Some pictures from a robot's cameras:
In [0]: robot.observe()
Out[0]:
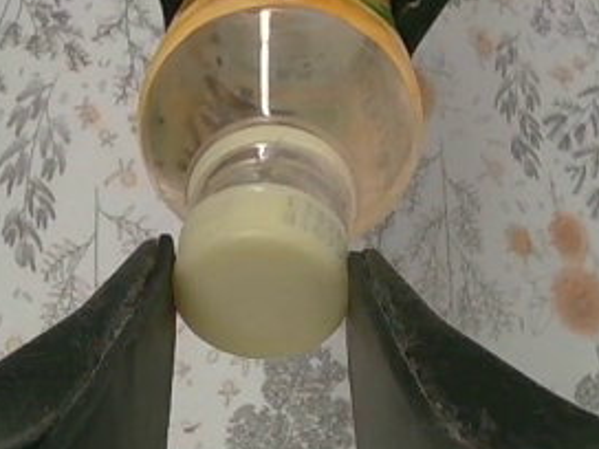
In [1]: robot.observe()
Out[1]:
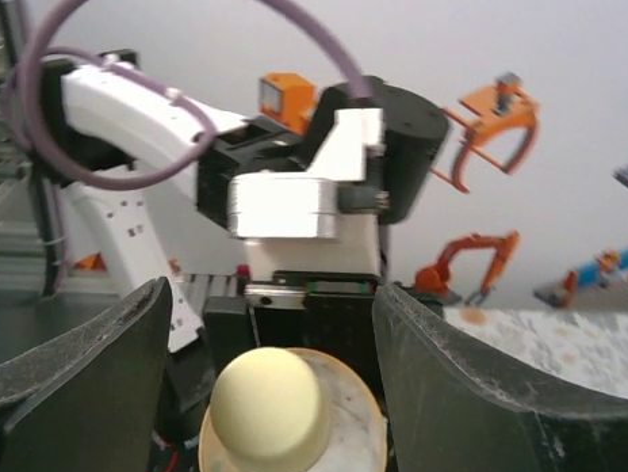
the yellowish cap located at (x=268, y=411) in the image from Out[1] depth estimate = 13.3 centimetres
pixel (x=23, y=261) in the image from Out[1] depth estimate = 89.3 centimetres
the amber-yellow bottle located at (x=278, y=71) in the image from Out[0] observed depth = 16.8 centimetres
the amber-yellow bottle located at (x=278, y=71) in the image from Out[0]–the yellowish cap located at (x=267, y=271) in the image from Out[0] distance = 4.6 centimetres
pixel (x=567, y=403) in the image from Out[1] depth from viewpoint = 7.1 centimetres
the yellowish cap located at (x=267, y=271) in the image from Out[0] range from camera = 14.1 centimetres
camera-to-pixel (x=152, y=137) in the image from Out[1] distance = 39.0 centimetres
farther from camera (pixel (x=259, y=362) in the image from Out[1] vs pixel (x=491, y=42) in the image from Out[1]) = pixel (x=491, y=42) in the image from Out[1]
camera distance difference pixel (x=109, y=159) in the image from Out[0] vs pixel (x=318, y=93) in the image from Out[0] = 30.3 centimetres
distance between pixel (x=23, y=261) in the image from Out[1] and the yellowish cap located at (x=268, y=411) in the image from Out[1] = 90.7 centimetres
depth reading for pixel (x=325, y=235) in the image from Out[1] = 20.0 centimetres
